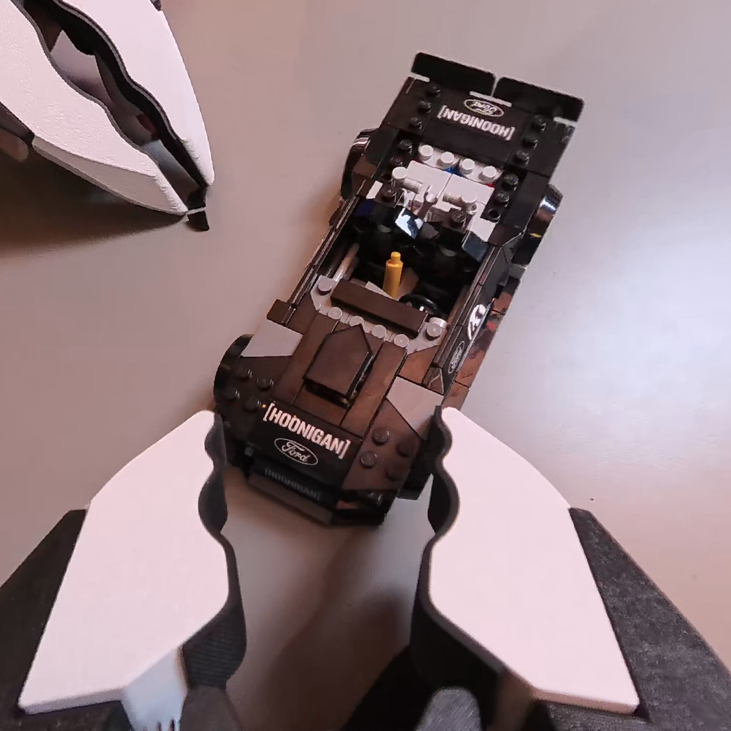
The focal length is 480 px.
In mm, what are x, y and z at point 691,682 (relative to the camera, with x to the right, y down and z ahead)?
(43, 42, 59)

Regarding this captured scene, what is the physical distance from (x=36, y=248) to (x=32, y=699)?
20.8 centimetres

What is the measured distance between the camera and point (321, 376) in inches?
5.61

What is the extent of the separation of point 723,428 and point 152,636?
7.48 inches

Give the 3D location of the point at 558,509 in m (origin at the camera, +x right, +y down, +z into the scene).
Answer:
(0.037, 0.029, 0.090)

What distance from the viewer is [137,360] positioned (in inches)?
7.29

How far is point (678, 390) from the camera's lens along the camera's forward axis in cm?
17.8

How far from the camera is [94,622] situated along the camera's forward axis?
0.061m

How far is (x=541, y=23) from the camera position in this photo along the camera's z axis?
0.835 feet

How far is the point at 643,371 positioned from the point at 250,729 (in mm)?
182

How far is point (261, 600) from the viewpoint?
5.78 inches

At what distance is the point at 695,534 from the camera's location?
156 millimetres

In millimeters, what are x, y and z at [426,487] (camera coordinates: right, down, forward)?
(21, 45, 162)

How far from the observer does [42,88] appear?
17.2cm

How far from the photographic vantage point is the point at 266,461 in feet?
0.487

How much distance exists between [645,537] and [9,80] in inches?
10.16
